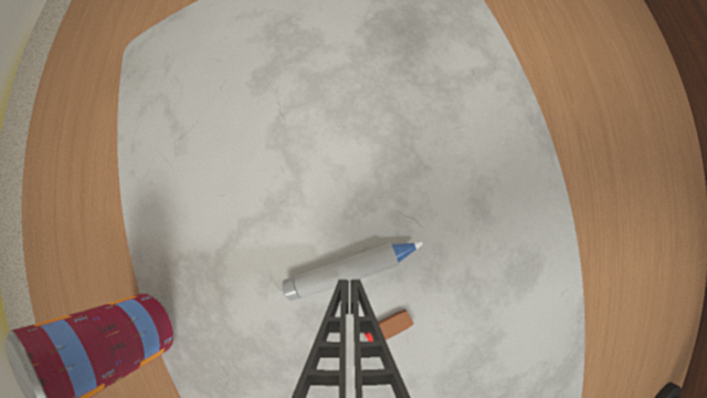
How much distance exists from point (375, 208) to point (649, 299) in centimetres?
30.7

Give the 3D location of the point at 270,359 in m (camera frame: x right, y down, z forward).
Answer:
(-0.060, 0.115, 0.171)

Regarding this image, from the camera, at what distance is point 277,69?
0.18 metres

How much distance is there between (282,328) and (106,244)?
18.9 cm

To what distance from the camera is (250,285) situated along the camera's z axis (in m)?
0.17

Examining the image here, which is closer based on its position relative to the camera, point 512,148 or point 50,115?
point 512,148

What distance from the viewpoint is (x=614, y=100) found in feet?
0.56

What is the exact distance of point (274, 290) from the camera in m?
0.17

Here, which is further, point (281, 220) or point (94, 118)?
point (94, 118)

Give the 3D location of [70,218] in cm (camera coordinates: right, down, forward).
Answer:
(-31.2, 2.1, 19.2)

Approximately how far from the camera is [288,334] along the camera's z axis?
0.563 ft

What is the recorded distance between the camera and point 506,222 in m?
0.17

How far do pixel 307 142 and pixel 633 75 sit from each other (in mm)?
352

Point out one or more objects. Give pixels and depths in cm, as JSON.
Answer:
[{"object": "can", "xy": [96, 343], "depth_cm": 9.7}, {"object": "marker", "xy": [347, 270], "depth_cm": 15.8}, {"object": "plug", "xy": [393, 324], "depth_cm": 16.3}]

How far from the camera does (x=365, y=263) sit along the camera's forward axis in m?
0.16

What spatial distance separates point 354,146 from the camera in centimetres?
17.8

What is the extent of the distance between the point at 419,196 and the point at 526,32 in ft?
0.59
